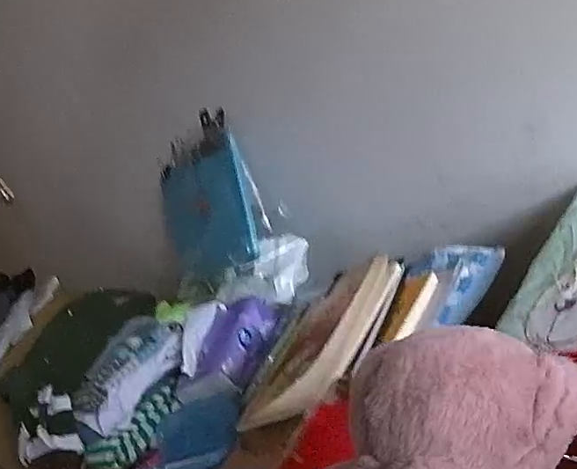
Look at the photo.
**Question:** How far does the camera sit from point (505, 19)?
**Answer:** approx. 58.5 cm

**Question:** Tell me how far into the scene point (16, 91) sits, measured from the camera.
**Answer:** approx. 129.3 cm

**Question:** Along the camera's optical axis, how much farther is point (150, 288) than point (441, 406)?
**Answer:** approx. 127.3 cm

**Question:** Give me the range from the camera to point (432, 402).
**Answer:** approx. 14.3 cm

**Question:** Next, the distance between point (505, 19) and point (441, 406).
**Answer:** approx. 53.4 cm

